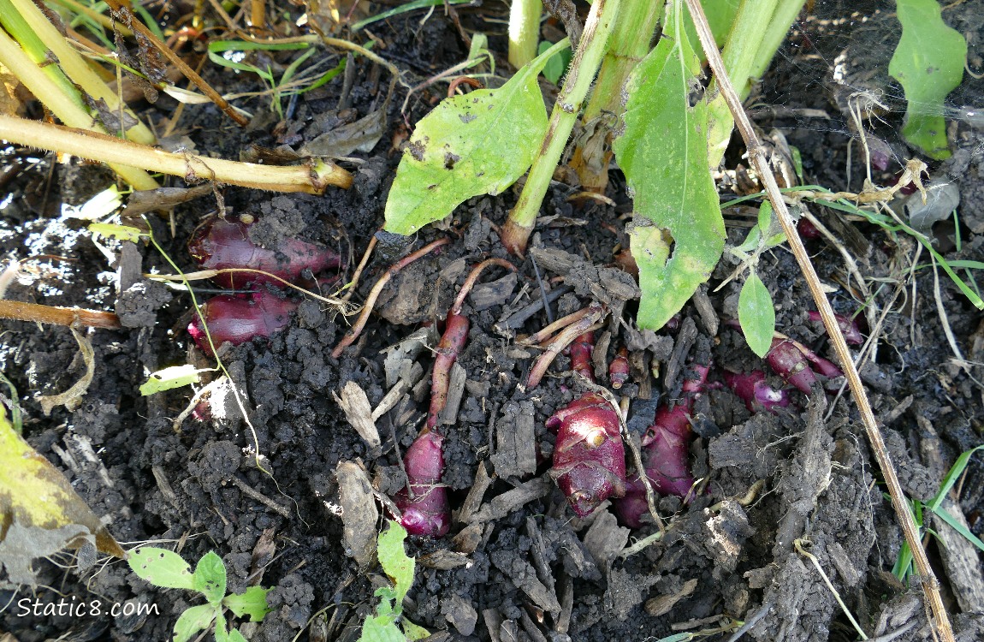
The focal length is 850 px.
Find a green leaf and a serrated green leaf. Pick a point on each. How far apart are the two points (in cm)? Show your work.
Green leaf: pixel (669, 181), depth ≈ 43.3 cm
Serrated green leaf: pixel (468, 149), depth ≈ 44.4 cm
Difference across the image ≈ 10.4 cm
Depth difference = 44.4 − 43.3 = 1.1 cm
Distance = √(difference across the image² + depth difference²) = √(10.4² + 1.1²) = 10.5 cm
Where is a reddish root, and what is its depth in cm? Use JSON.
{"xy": [377, 293], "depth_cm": 47.0}
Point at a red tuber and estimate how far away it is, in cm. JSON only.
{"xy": [431, 440], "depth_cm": 44.5}
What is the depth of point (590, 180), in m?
0.504
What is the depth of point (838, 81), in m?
0.512
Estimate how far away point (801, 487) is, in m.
0.433
